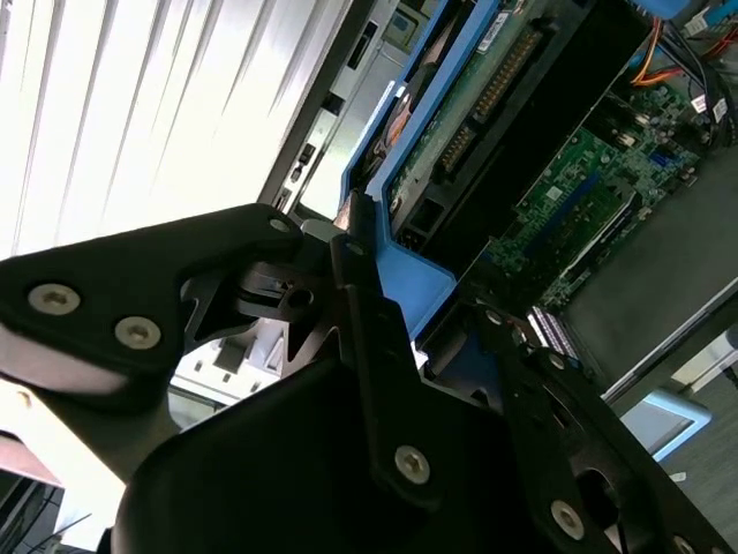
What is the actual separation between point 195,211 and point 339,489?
0.472m

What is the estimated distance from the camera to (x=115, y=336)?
0.214ft

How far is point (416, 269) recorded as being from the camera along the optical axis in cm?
13.2

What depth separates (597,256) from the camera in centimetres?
49.3

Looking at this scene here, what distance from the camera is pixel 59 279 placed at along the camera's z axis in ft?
0.226

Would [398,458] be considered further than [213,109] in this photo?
No

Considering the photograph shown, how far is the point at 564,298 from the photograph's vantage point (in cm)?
52.4

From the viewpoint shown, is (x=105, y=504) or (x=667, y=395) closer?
(x=105, y=504)

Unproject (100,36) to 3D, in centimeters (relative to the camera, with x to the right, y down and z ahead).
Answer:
(-23.7, -21.1, 40.1)

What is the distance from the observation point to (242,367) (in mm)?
597

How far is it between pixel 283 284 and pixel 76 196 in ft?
1.565

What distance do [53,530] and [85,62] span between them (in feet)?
7.515

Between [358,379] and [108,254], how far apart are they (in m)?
0.048

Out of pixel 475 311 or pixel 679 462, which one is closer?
pixel 475 311

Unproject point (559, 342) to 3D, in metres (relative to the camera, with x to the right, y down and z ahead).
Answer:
(0.196, 0.069, 0.464)

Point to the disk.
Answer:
(484, 81)

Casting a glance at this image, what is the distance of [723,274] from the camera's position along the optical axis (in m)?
0.347

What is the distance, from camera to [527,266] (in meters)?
0.478
